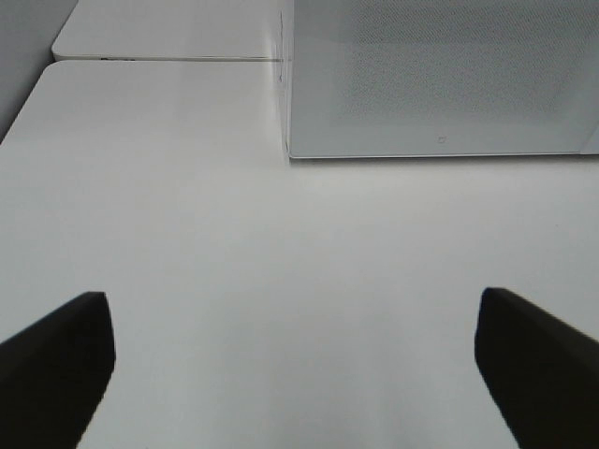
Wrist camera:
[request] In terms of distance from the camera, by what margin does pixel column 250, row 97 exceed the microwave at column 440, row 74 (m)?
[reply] 0.169 m.
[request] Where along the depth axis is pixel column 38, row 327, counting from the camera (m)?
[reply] 0.096 m.
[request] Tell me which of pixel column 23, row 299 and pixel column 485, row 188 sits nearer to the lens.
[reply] Pixel column 23, row 299.
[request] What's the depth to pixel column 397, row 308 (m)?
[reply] 0.392 m.
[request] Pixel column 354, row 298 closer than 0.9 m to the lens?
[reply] Yes.
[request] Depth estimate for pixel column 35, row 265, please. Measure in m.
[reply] 0.424 m.
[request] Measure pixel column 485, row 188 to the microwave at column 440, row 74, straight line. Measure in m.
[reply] 0.135 m.
